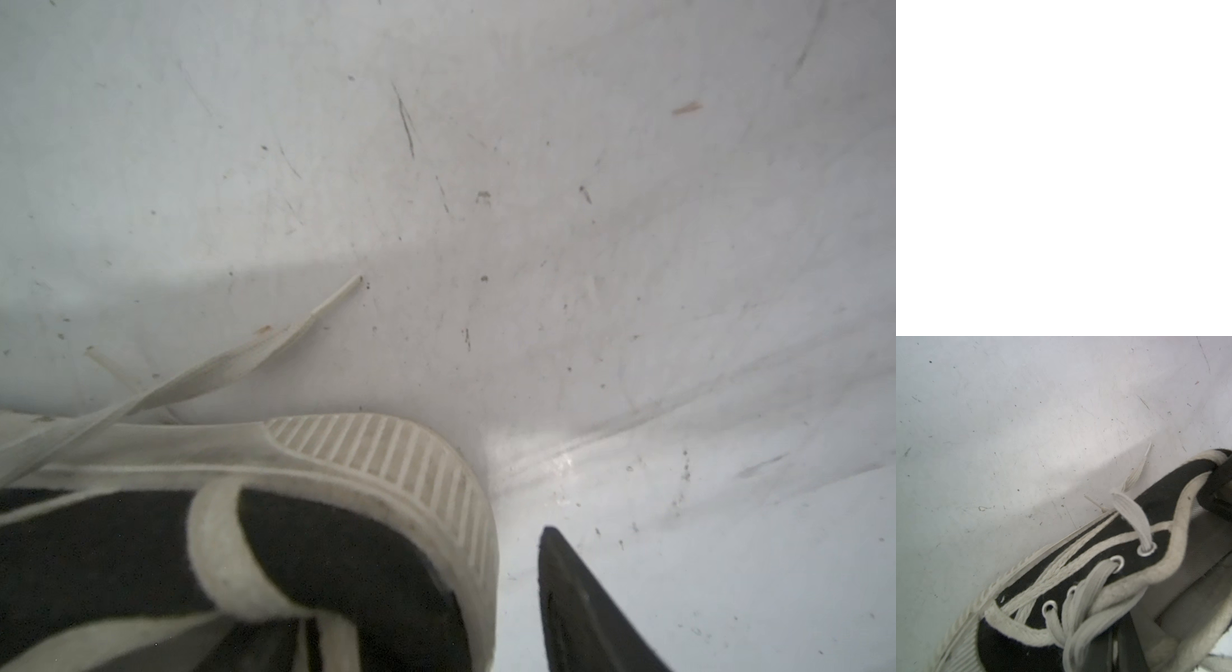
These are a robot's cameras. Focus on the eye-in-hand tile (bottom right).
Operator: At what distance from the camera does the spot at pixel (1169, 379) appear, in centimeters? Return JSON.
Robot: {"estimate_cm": 17.7}
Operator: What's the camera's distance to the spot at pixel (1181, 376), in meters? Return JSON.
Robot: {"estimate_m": 0.178}
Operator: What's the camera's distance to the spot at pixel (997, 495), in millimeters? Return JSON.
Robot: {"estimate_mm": 154}
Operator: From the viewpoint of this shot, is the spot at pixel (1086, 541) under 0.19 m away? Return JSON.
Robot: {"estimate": true}
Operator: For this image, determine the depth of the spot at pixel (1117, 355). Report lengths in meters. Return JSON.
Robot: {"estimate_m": 0.180}
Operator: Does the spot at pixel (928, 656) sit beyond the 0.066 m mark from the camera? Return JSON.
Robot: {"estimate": true}
